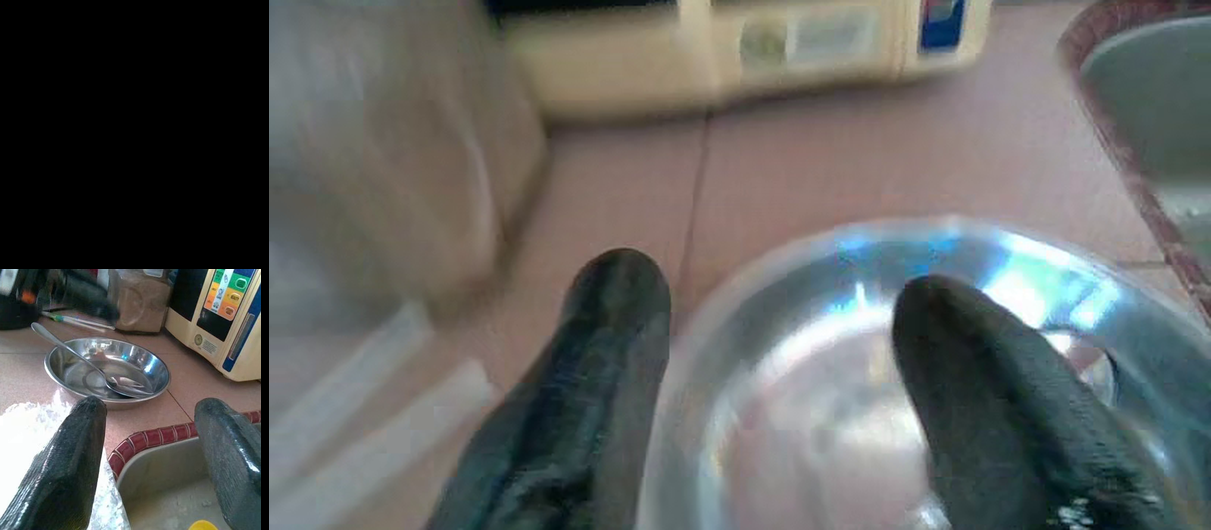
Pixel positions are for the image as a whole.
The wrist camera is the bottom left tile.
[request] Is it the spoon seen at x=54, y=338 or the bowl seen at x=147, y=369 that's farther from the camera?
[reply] The bowl, by depth.
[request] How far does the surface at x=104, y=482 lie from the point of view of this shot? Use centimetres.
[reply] Close to 14.8 cm.
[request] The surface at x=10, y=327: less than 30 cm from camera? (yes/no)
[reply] no
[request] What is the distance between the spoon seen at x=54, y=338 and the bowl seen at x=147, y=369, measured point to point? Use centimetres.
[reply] It comes to 13.9 cm.
